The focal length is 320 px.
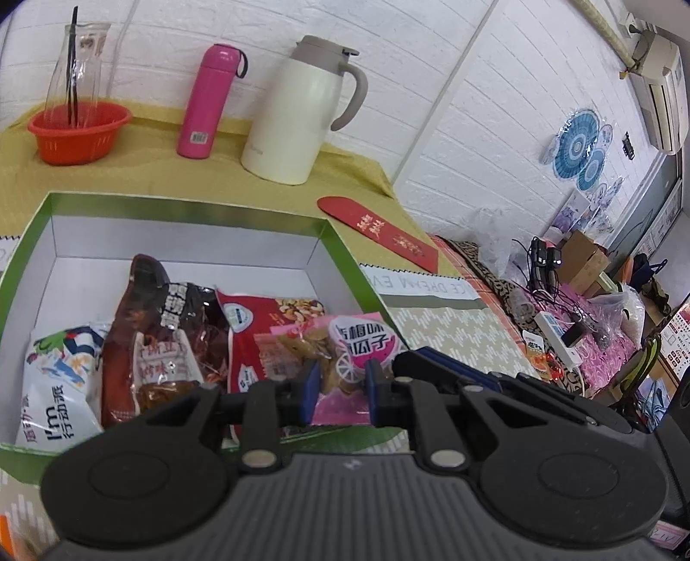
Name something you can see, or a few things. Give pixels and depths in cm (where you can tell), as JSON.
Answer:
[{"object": "red nut packet", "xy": [268, 319]}, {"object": "pink seed packet", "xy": [354, 345], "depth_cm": 15.7}, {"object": "red basket", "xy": [77, 133]}, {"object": "cream jug", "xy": [298, 112], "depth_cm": 45.2}, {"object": "white bag", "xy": [56, 388]}, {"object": "pink bottle", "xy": [211, 99], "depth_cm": 41.0}]

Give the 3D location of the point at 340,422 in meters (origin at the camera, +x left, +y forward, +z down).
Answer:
(0.007, 0.137, 0.061)

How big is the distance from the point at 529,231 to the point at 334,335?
1.269 metres

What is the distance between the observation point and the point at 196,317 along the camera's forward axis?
215mm

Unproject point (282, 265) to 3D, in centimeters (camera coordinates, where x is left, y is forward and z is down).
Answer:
(7.7, 33.5, -2.3)

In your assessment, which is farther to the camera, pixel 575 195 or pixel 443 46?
pixel 575 195

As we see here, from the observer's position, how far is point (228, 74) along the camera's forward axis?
39.6cm

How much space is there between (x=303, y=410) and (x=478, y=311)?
431 millimetres

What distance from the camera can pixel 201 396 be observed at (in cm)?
8.4

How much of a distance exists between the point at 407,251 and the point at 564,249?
1177 millimetres

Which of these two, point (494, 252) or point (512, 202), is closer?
point (494, 252)

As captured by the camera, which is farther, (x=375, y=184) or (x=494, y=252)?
(x=494, y=252)

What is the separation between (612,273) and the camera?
2.076 m

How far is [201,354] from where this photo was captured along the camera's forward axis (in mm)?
199

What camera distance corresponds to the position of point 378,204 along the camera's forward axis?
63.6 cm

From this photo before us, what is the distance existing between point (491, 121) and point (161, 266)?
0.836m

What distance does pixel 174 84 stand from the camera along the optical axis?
41.3cm

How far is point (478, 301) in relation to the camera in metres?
0.496
